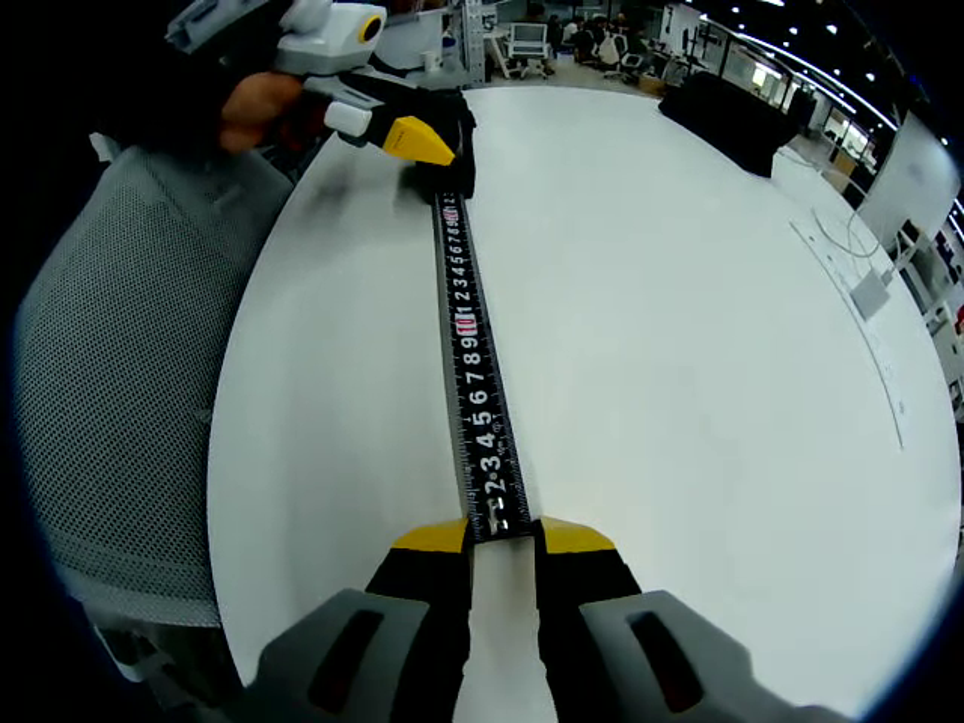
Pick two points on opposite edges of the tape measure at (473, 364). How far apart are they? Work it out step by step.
Actual size: about 2.5 cm
Edge pixels: (446, 370), (496, 360)
Size in pixels = sqrt((496 - 446)^2 + (370 - 360)^2) = 51 px
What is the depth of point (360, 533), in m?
0.124
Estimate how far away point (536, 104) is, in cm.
35.6
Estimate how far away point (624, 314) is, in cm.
17.2
